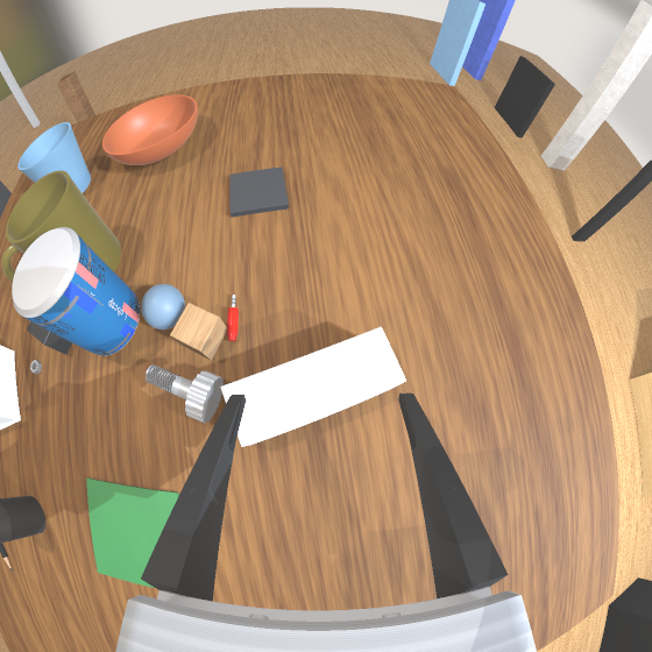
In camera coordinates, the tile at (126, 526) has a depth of 19 cm.
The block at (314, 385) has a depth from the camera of 21 cm.
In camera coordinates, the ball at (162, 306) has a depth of 23 cm.
